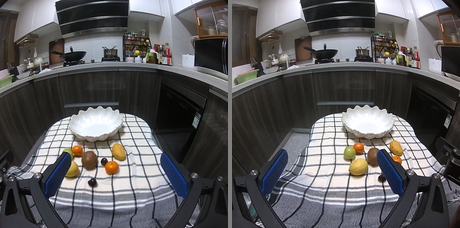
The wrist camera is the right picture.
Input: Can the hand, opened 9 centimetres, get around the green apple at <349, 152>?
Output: Yep
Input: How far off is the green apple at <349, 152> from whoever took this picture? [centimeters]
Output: ~37.8 centimetres
